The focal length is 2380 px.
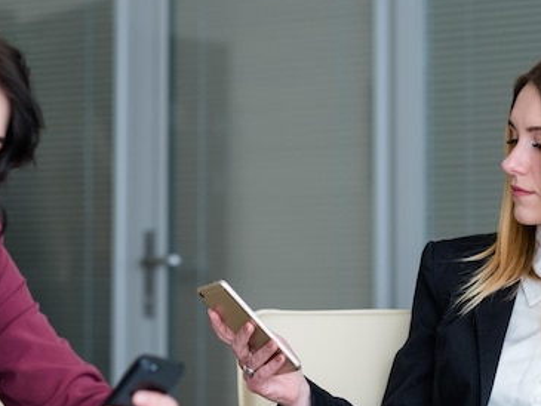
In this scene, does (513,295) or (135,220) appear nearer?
(513,295)

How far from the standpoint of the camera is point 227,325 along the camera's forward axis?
140 inches

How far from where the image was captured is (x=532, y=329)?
4053mm

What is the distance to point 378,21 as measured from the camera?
703 cm

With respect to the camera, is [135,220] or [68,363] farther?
[135,220]

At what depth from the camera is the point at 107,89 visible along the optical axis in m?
7.90

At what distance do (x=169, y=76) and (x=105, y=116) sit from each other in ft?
1.05

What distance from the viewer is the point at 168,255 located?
25.0 feet

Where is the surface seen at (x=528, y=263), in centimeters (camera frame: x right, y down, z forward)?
(45, 11, 421)

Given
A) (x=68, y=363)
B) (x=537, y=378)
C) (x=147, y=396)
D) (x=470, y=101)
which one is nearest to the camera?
(x=147, y=396)

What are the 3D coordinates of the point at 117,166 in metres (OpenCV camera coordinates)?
(-0.50, -0.12, 7.73)

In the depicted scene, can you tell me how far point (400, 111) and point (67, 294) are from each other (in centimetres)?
162

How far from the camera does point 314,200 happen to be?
727 centimetres

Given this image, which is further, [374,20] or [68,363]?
[374,20]

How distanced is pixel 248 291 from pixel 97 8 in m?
1.20

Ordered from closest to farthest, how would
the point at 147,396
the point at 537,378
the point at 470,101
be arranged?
the point at 147,396, the point at 537,378, the point at 470,101

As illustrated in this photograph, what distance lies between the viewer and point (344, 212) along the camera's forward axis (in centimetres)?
718

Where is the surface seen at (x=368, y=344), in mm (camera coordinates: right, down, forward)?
(168, 243, 4097)

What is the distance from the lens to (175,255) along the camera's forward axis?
7605 millimetres

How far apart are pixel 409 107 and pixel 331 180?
0.44 m

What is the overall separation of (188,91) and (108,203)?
1.63ft

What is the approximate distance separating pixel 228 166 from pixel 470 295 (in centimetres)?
342

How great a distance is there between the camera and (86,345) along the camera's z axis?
26.0 ft
